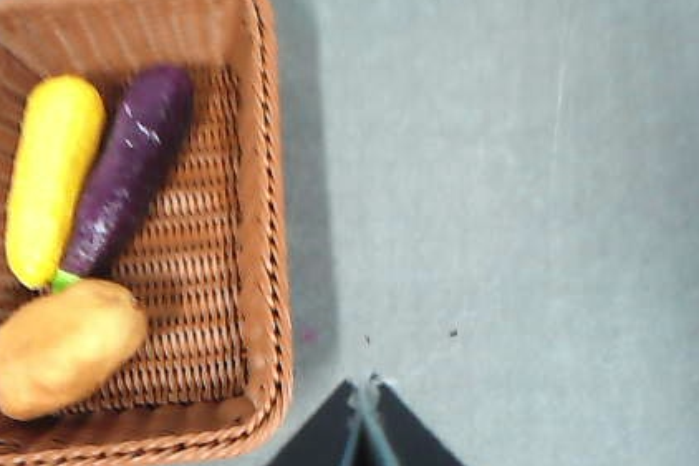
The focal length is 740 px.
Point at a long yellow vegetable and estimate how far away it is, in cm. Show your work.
Location: (65, 113)
Endpoints: (23, 282), (74, 76)
Apparent span = sqrt((74 - 23)^2 + (282 - 76)^2) = 212 px
Actual span: about 12.7 cm
Distance = focal length * actual span / apparent span = 740 * 12.7 / 212 = 44.3 cm
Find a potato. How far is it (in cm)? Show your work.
Location: (62, 345)
Endpoints: (44, 297), (87, 397)
Apparent span = sqrt((87 - 44)^2 + (397 - 297)^2) = 109 px
Actual span: about 5.8 cm
Distance = focal length * actual span / apparent span = 740 * 5.8 / 109 = 39.4 cm
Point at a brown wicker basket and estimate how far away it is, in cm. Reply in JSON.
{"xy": [204, 392], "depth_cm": 44.0}
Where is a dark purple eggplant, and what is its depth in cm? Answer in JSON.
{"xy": [153, 115], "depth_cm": 44.0}
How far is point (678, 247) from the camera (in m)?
0.468
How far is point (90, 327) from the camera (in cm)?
38.7
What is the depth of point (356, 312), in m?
0.460
